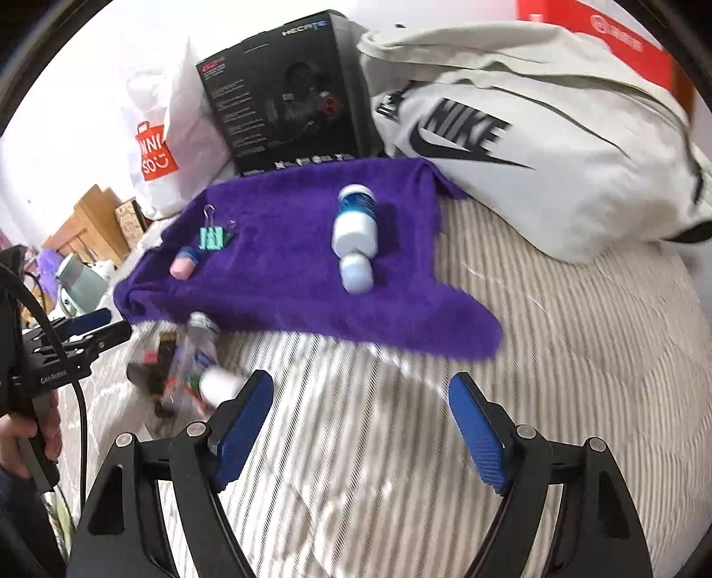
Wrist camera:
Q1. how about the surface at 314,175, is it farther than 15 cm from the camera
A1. yes

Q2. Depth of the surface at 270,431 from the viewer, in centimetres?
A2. 16

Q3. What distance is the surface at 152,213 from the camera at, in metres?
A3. 0.39

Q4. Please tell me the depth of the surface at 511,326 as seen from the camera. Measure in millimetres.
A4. 178

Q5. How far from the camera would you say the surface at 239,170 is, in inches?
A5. 15

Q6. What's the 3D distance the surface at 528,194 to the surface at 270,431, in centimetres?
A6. 27

